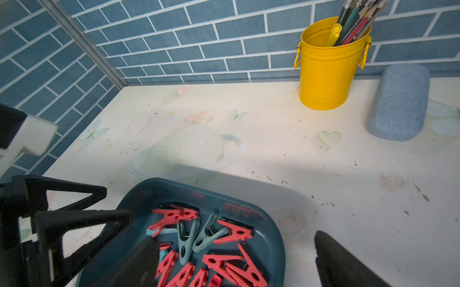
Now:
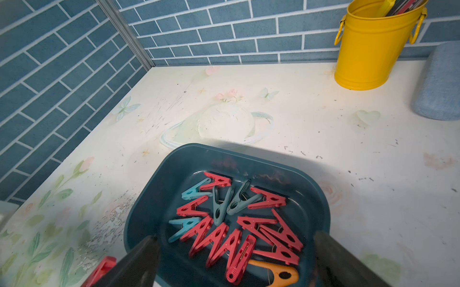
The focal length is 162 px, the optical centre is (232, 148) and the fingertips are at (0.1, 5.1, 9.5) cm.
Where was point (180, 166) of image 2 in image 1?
[145, 200]
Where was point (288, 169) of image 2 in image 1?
[248, 206]
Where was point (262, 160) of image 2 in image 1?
[225, 197]
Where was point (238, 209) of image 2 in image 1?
[203, 246]
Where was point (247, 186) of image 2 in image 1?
[213, 218]
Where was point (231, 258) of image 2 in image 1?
out of view
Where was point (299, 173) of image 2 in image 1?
[259, 211]
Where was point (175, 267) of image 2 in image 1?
out of view
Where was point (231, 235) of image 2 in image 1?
[196, 277]
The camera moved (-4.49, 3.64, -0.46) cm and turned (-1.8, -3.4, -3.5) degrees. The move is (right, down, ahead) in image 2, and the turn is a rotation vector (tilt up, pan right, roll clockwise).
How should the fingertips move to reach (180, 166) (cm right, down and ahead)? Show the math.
Match in image 1: (145, 200)
Lens distortion: small
Without the rotation = (145, 200) rotated by (1.8, 3.4, 3.5) degrees = (155, 188)
Shift in x = 155 - 180 = -25 px
Pixels from centre = 155 - 232 = -77 px
Depth = (focal length * move right - pixels from centre * move ahead) / shift = (162 * (-4.49) - (-77) * (-0.46)) / (-25) = (-727.38 - 35.42) / (-25) = -762.8 / (-25) = 30.5 cm
Right of the camera ≈ -9.7 cm
Down from the camera ≈ 3.1 cm
From the fingertips = (right, down, depth) - fingertips = (-9.7, 3.1, 30.5) - (0.1, 5.1, 9.5) = (-9.8, -2.0, 21.0) cm
Between the fingers? no
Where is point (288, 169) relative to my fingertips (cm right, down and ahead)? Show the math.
Match in image 1: (248, 206)
Lens distortion: small
Without the rotation = (248, 206) rotated by (1.8, 3.4, 3.5) degrees = (254, 202)
Shift in x = 254 - 288 = -34 px
Pixels from centre = 254 - 232 = 22 px
Depth = (focal length * move right - pixels from centre * move ahead) / shift = (162 * (-4.49) - 22 * (-0.46)) / (-34) = (-727.38 - (-10.12)) / (-34) = -717.26 / (-34) = 21.1 cm
Right of the camera ≈ 7.3 cm
Down from the camera ≈ 2.5 cm
From the fingertips = (right, down, depth) - fingertips = (7.3, 2.5, 21.1) - (0.1, 5.1, 9.5) = (7.2, -2.6, 11.6) cm
Between the fingers? no
